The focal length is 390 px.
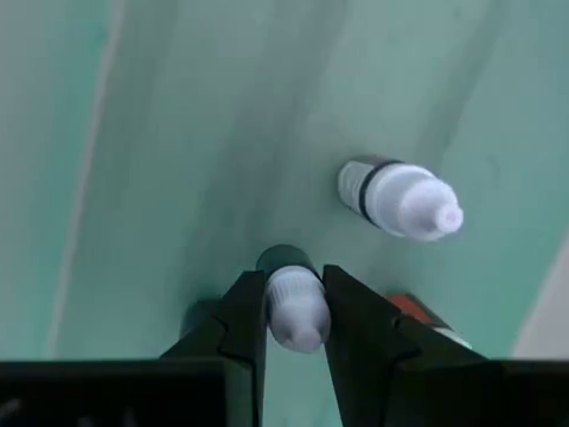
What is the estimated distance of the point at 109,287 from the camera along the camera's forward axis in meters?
0.120

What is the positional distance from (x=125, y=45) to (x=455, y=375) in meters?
0.109

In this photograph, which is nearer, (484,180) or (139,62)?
(139,62)

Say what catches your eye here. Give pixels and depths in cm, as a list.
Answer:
- bottle [294, 305]: 8.4 cm

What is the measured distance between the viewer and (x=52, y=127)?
105 mm

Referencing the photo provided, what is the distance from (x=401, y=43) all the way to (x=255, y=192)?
0.064 metres

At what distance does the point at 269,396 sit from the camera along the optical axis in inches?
5.62

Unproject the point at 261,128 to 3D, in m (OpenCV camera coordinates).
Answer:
(-0.007, -0.026, 0.118)

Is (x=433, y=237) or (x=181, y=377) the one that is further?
(x=433, y=237)

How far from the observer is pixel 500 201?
142 mm

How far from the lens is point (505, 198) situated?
142 mm

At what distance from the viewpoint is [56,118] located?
0.105m

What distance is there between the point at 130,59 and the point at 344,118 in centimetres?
6.6

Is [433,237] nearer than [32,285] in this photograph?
Yes

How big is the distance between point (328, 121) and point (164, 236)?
2.50 inches

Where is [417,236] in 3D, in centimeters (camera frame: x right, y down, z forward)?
(3.1, 0.5, 9.2)

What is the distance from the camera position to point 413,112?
12.7 cm

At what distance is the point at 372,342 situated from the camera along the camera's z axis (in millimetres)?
66
